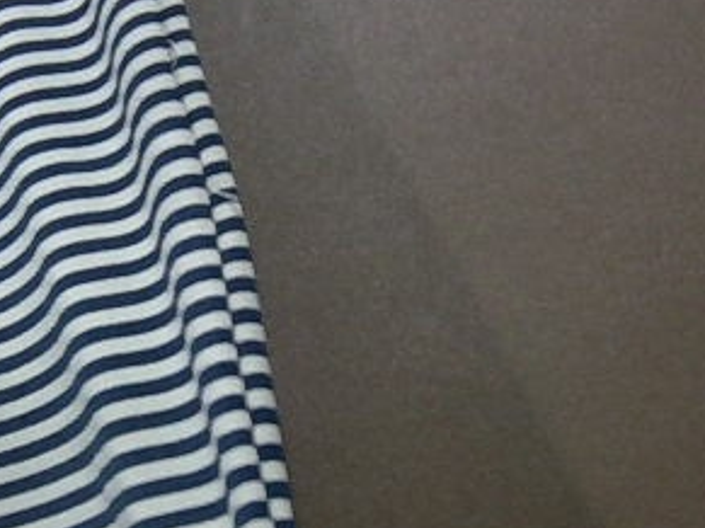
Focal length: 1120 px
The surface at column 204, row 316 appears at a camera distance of 8.2 in.
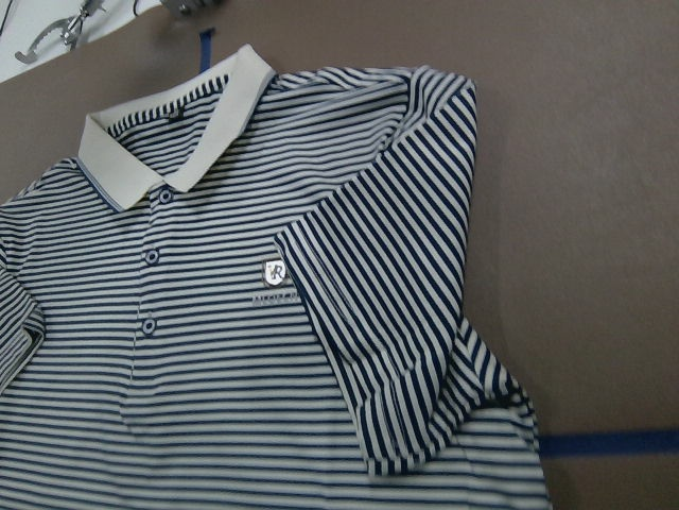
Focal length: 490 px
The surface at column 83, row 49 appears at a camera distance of 19.8 in.
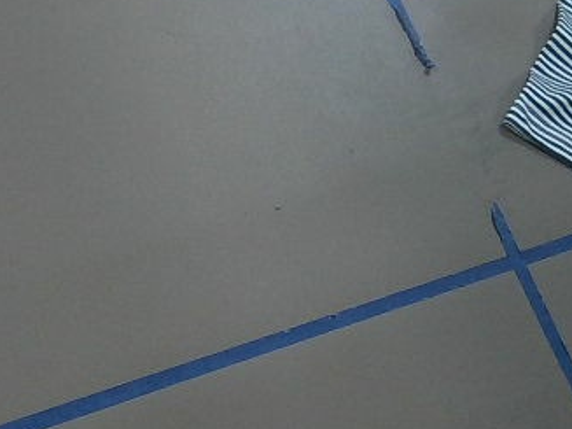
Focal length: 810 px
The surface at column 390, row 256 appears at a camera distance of 20.7 in.
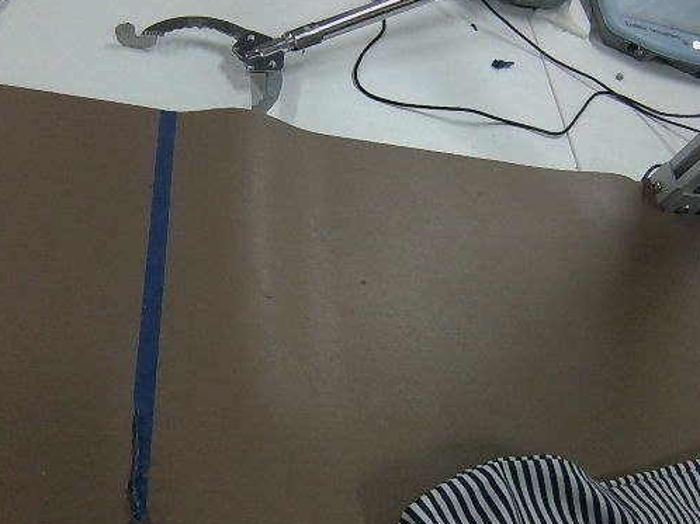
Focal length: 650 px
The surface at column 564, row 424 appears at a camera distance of 15.2 in.
